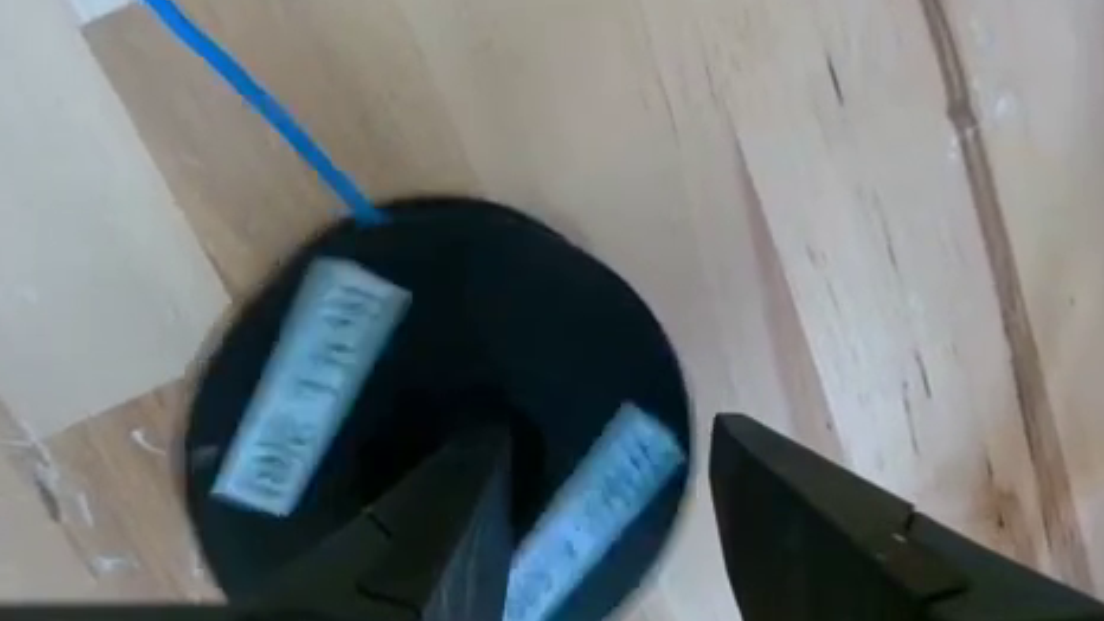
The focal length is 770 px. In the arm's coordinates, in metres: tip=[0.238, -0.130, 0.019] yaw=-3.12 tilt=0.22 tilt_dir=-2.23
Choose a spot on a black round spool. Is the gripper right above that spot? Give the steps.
Black round spool: pixel (531, 344)
Spot straight below the gripper: (610, 444)
Error right in the picture ≈ -0.012 m
Error up in the picture ≈ 0.015 m
Picture right, in the arm's axes = (cos(yaw), sin(yaw)) = (cos(-3.12), sin(-3.12)) = (-1.000, -0.022)
Picture up, in the arm's axes = (-sin(yaw), cos(yaw)) = (0.022, -1.000)
Move = error right × picture right + error up × picture up = -0.012 × (-1.000, -0.022) + 0.015 × (0.022, -1.000) = (0.012, -0.015) m
New position = tip + move = (0.238, -0.130) + (0.012, -0.015) = (0.250, -0.145) m
Distance to move = √(0.012² + (-0.015)²) = 0.019 m
Lined up (within 0.02 m)? 0.019 < 0.02, so yes
